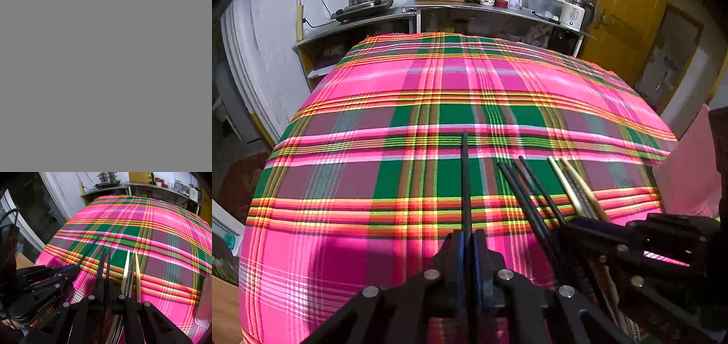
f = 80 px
Query: Taking depth into account, what's the distance between the black chopstick located at (108, 263) and the spot at (71, 305)?
Result: 0.096 m
Query: Taking depth into account, what's the distance between the spot at (146, 265) and the spot at (127, 192)?
Result: 1.070 m
Query: Taking depth into account, what's the distance between the spot at (156, 206) and the spot at (42, 220)?
Result: 3.071 m
Query: Taking depth into account, what's the distance between the spot at (103, 258) and the spot at (87, 223)?
Result: 0.161 m
Query: I'd like to know how much farther the spot at (42, 220) is than the black chopstick located at (108, 263) from where the camera is.
Result: 1.743 m
Query: Identify whichever of the spot at (127, 192) and the spot at (103, 258) lies farther from the camera.
Result: the spot at (127, 192)
